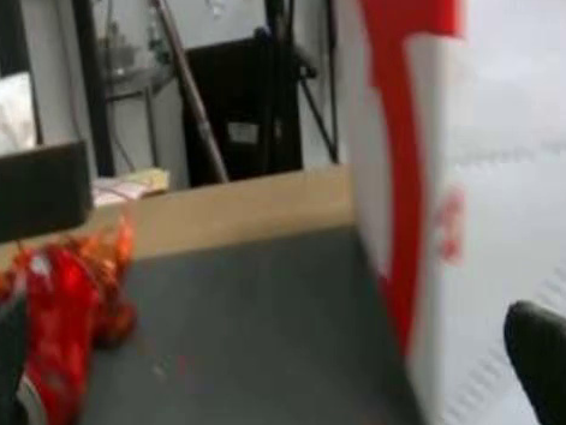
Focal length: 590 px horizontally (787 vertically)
Point (286, 145) is further than point (359, 342) by how much?
roughly 75.4 inches
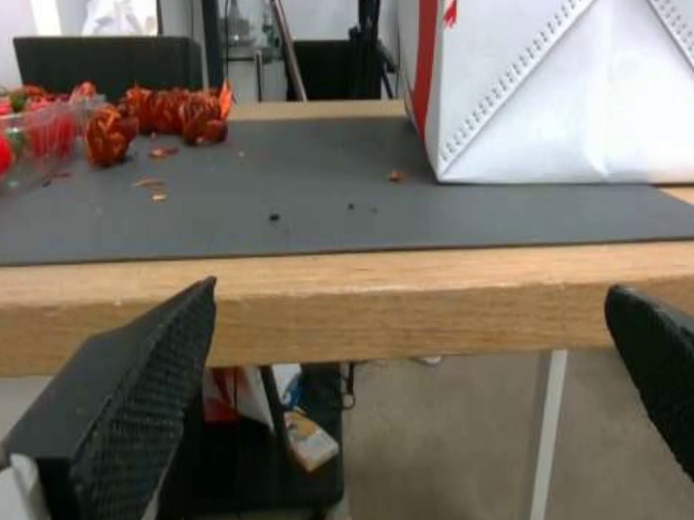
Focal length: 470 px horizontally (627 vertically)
Point (465, 424) is further than point (553, 98) by how much?
roughly 45.2 inches
